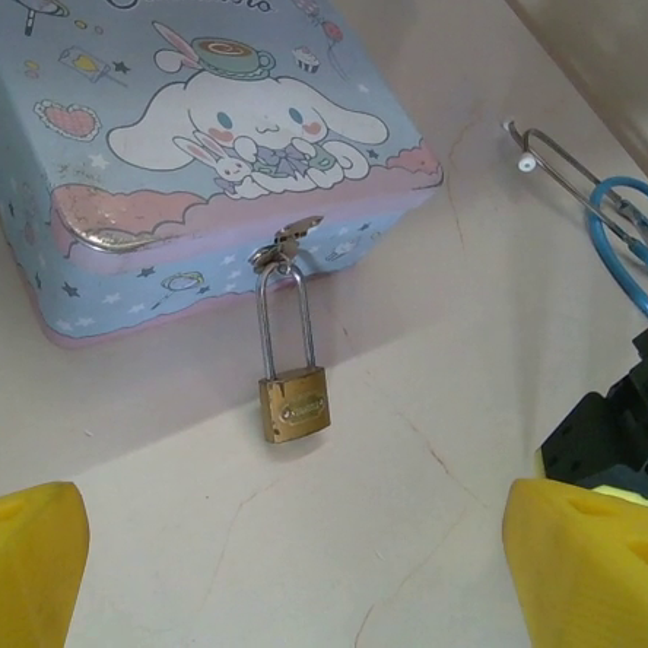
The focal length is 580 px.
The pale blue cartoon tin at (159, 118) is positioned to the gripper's left.
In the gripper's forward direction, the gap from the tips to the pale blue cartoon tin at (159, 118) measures 14 centimetres.
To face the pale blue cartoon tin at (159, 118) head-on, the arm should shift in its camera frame up.
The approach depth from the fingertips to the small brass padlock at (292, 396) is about 12 centimetres.
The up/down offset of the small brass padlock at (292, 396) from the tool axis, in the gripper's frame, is 7 centimetres down.
